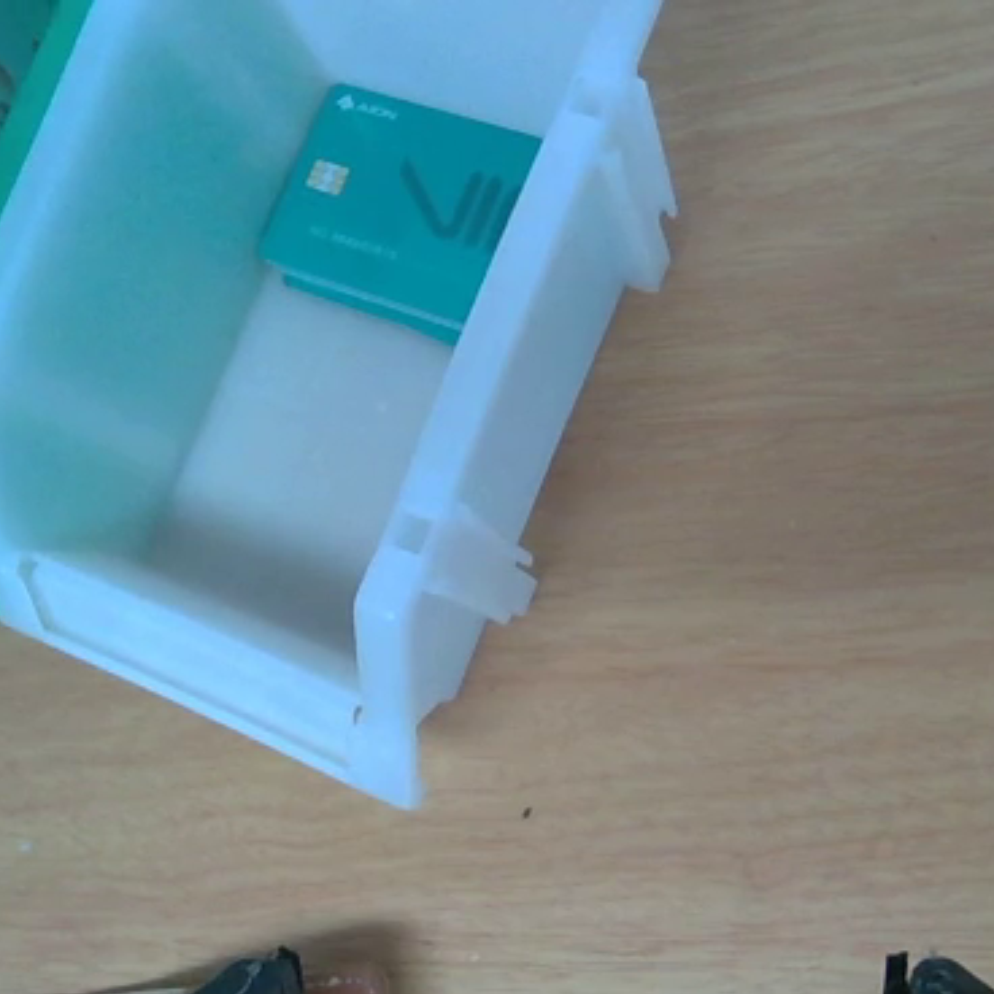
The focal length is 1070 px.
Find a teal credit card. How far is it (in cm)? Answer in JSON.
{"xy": [398, 201], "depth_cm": 27.8}
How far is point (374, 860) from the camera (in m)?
0.272
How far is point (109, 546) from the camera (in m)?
0.277
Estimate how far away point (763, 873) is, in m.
0.251
